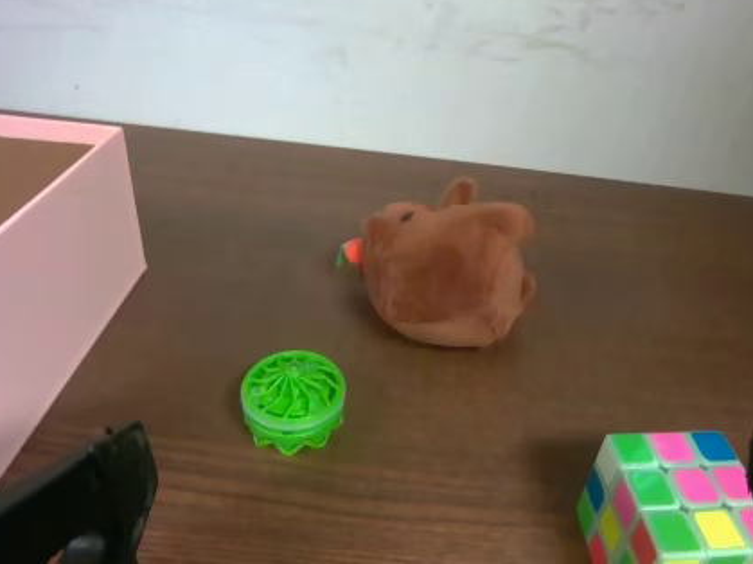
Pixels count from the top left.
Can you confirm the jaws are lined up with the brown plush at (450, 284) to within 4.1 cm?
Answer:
No.
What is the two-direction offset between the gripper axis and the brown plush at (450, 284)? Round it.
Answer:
Right 1 cm and down 9 cm.
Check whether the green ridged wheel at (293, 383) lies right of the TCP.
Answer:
No.
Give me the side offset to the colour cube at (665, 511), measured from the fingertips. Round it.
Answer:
Right 9 cm.
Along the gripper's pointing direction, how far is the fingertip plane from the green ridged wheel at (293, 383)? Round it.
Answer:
17 cm.
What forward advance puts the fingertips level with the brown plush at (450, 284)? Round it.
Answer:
23 cm.
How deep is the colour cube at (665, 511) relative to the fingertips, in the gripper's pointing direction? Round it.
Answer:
9 cm.
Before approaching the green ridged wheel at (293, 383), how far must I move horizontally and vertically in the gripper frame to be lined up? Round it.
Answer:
Left 7 cm and down 12 cm.
